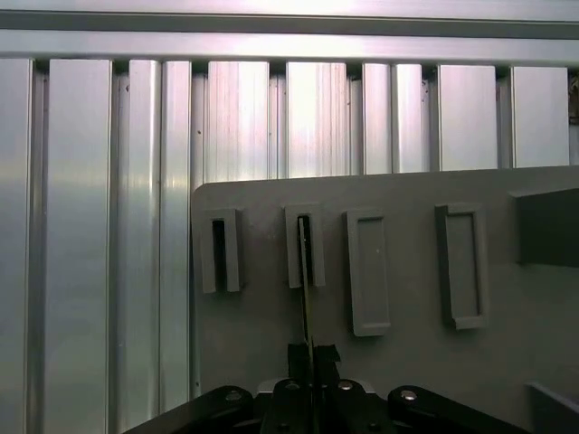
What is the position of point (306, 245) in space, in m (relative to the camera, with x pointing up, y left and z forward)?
(-0.010, -0.008, 0.155)

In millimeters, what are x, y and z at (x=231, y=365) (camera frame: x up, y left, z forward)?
(-69, 27, 171)

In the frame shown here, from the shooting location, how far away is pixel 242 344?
0.171 metres

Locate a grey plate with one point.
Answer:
(407, 381)

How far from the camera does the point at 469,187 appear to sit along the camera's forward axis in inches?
6.98

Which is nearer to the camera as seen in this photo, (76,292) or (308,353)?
(308,353)

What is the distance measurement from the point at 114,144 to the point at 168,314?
9.0cm

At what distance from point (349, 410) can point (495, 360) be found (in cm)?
11.4

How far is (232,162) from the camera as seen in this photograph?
18.2cm

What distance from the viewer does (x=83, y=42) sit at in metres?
0.180

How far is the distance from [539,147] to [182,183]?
0.616 feet

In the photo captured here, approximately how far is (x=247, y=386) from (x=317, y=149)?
0.121 meters

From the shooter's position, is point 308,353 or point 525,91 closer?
point 308,353

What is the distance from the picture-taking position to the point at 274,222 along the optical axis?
17.2cm

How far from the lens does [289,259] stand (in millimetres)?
157

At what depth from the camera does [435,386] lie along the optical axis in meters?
0.173

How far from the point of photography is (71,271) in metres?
0.176
